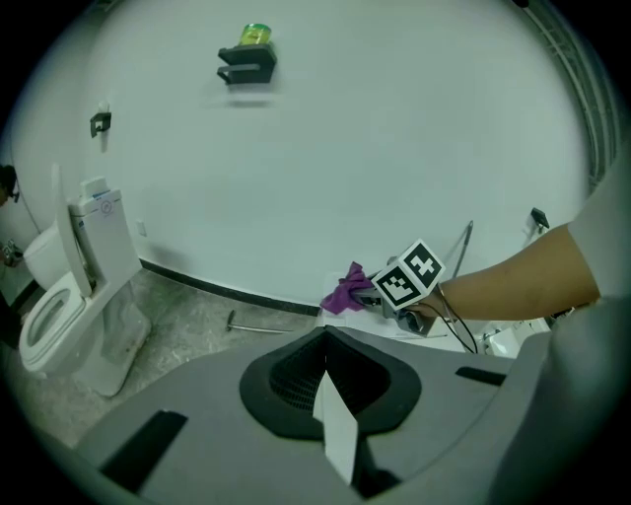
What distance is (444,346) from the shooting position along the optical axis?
0.950ft

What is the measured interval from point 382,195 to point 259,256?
1.899ft

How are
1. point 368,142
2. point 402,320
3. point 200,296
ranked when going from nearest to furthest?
point 402,320 < point 368,142 < point 200,296

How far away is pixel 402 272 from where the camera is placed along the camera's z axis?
185 millimetres

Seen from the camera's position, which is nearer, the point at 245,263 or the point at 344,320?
the point at 344,320

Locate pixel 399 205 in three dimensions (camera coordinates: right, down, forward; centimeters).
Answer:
(30.4, -17.9, 51.9)

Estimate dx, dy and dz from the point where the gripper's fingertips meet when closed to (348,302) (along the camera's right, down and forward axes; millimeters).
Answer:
(53, 55, 202)

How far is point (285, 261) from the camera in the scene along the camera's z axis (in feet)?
2.222

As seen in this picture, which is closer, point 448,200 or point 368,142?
point 368,142

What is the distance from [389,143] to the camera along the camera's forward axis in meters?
0.406

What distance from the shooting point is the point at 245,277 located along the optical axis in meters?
0.740

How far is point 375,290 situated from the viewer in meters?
0.270

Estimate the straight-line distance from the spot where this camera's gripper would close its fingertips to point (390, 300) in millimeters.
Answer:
147

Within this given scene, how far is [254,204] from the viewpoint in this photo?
0.537 meters

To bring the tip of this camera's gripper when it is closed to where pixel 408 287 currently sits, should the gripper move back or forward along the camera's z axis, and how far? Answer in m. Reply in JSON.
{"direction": "forward", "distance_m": 0.075}

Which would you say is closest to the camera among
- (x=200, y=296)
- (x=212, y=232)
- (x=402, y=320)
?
(x=402, y=320)

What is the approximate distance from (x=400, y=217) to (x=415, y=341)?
0.443m

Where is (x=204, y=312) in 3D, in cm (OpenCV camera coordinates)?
(-66.1, 34.3, 69.7)

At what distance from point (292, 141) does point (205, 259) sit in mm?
714

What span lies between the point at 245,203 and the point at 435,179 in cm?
73.5

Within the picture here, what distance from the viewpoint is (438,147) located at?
1.270 feet

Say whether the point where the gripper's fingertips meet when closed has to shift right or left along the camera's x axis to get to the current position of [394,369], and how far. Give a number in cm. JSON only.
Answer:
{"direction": "right", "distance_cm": 2.5}

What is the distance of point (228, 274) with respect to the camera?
0.737 metres

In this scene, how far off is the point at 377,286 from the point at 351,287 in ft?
0.329

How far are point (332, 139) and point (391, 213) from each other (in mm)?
342

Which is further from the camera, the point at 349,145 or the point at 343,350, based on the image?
the point at 349,145

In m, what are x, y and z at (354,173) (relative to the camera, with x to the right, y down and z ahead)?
(0.116, -0.270, 0.468)
